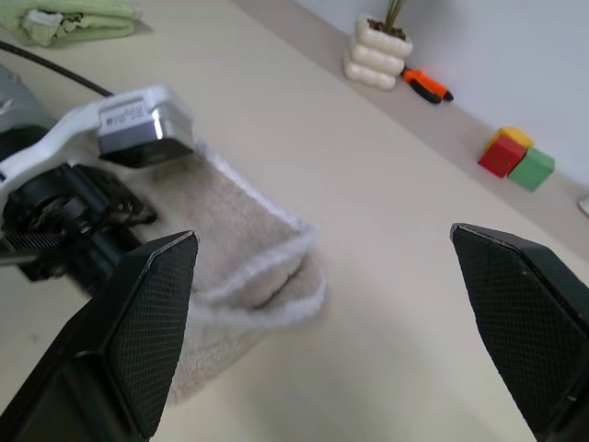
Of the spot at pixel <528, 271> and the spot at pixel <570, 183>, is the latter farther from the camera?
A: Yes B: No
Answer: A: Yes
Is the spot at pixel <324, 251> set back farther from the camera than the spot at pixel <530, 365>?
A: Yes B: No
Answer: A: Yes
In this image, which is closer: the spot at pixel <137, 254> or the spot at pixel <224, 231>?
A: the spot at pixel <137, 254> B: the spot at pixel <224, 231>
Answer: A: the spot at pixel <137, 254>
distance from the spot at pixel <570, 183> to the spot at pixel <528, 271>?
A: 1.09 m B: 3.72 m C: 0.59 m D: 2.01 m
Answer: C: 0.59 m
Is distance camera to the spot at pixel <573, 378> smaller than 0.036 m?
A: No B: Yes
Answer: A: No
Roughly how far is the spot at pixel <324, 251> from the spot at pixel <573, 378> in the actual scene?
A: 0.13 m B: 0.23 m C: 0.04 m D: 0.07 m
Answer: B: 0.23 m
